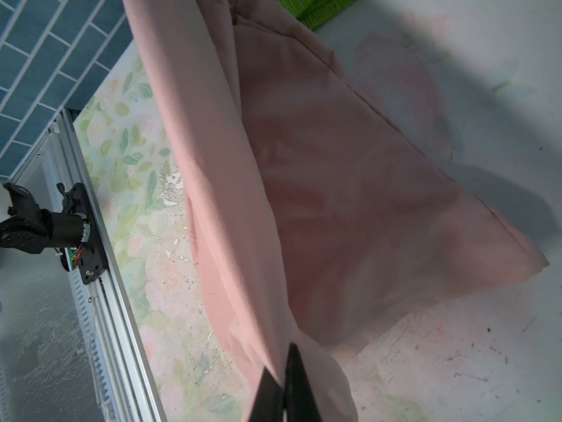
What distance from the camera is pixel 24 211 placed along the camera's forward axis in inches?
14.45

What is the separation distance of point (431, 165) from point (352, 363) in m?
0.223

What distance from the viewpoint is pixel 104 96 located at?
0.514 m

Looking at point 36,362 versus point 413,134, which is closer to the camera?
point 413,134

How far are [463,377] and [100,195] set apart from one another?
2.078ft

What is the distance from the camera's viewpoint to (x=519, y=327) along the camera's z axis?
219 millimetres

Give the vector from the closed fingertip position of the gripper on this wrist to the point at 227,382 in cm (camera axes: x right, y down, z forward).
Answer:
(-7.5, 17.3, 23.6)

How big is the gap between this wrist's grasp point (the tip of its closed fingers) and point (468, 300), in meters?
0.238

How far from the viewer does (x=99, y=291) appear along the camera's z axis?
1.497 feet

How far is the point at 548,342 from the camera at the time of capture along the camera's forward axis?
21.0cm

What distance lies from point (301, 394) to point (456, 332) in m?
0.249

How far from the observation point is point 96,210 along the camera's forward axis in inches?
19.14

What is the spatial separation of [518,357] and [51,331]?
778 mm

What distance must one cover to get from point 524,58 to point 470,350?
10.88 inches

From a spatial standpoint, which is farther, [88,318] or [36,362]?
[36,362]

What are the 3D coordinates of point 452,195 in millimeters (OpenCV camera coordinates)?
(173, -15, 241)

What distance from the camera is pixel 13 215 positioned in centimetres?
35.1

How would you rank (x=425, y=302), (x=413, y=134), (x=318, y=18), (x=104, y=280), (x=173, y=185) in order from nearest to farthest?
1. (x=425, y=302)
2. (x=413, y=134)
3. (x=318, y=18)
4. (x=173, y=185)
5. (x=104, y=280)

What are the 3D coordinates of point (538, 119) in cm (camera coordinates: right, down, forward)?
(24.8, -8.3, 23.3)

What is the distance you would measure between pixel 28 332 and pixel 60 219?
1.050 ft

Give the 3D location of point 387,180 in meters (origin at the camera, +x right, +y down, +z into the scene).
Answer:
(0.119, -0.032, 0.268)

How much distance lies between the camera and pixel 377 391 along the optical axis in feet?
0.841

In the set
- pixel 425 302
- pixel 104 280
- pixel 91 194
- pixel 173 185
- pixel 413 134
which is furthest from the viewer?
pixel 91 194

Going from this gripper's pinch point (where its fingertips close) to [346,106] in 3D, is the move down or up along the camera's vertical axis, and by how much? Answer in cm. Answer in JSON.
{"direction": "up", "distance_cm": 17.1}

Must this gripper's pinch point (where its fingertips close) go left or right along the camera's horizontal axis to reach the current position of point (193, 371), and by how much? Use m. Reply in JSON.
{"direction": "left", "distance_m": 0.132}

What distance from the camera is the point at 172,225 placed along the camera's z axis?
400 mm

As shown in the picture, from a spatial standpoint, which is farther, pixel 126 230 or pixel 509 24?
pixel 126 230
